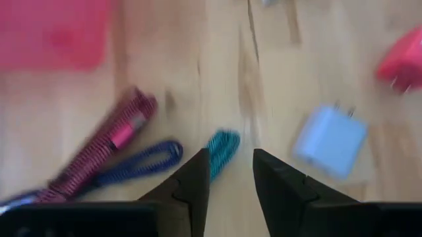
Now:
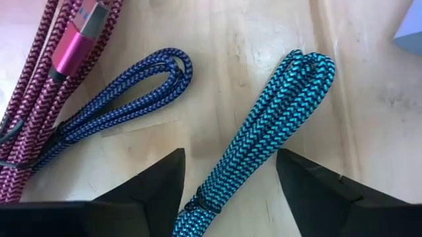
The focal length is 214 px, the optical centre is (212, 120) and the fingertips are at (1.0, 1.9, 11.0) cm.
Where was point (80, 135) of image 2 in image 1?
[106, 182]
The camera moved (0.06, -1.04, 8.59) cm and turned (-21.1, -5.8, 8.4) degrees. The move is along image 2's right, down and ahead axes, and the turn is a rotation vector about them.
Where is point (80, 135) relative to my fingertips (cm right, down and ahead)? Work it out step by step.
Match in image 1: (106, 182)
Lens distortion: small
Without the rotation = (106, 182) rotated by (21.1, 5.8, -8.4) degrees = (140, 113)
Parallax in x = 140 - 80 = 60 px
Pixels from centre = 140 - 212 = -72 px
Depth = (focal length · move right - pixels from centre · move ahead) / parallax = (214 · 0.06 - (-72) · 8.59) / 60 = (12.84 - (-618.48)) / 60 = 631.32 / 60 = 10.5 cm
Right of the camera = (x - centre x) · depth / focal length = (80 - 212) · 10.5 / 214 = -6.5 cm
Down from the camera = (y - centre y) · depth / focal length = (135 - 120) · 10.5 / 214 = 0.7 cm
Offset = (right, down, depth) - fingertips = (-6.5, 0.7, 10.5) - (1.0, 1.9, 11.0) = (-7.5, -1.2, -0.5) cm
Between the fingers? no
